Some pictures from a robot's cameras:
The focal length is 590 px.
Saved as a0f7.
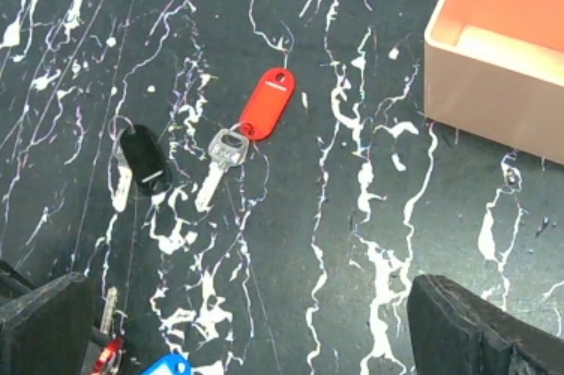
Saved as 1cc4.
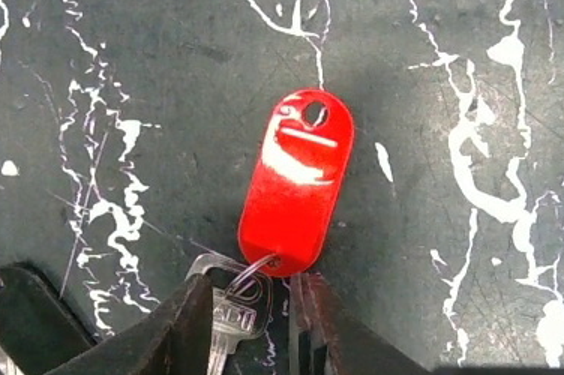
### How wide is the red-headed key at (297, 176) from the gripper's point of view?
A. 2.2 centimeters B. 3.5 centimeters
A

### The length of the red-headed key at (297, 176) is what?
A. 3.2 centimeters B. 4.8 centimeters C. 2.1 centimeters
B

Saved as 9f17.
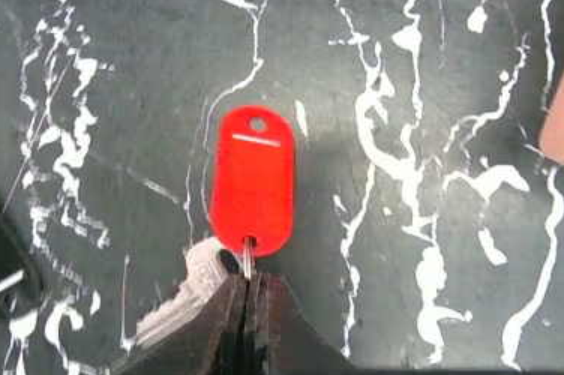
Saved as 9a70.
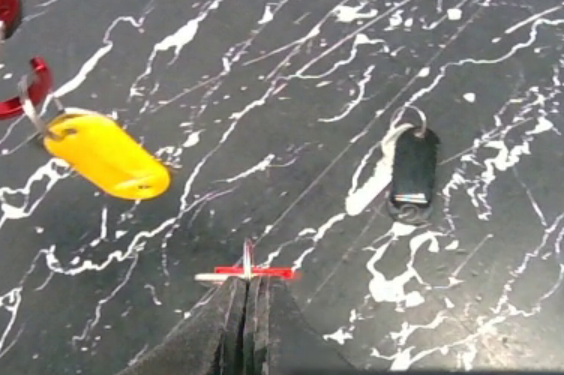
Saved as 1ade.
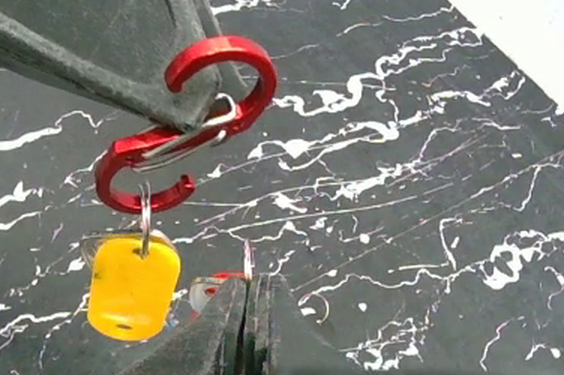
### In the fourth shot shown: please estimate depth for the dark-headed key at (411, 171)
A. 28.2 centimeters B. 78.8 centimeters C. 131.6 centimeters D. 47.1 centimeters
A

